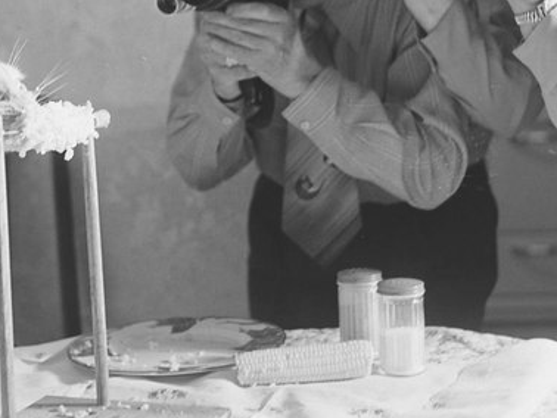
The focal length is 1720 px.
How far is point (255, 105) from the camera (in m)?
2.350
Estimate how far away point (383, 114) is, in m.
2.258
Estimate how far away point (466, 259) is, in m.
2.527
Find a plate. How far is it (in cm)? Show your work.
Pixel: (177, 345)
Opposite edges: (69, 356), (285, 334)
Size in the image = √((285 − 69)² + (356 − 334)²) = 217 px
Physical size ≈ 26.4 cm
Depth = focal length × physical size ÷ size in the image = 1720 × 26.4 ÷ 217 = 209.3 cm
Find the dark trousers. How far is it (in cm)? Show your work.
Pixel: (386, 250)
Opposite edges: (251, 271), (492, 245)
Size in the image = √((492 − 251)² + (271 − 245)²) = 242 px
Physical size ≈ 36.0 cm
Depth = focal length × physical size ÷ size in the image = 1720 × 36.0 ÷ 242 = 255.9 cm
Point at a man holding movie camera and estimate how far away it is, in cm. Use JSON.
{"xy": [327, 111], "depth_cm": 225.4}
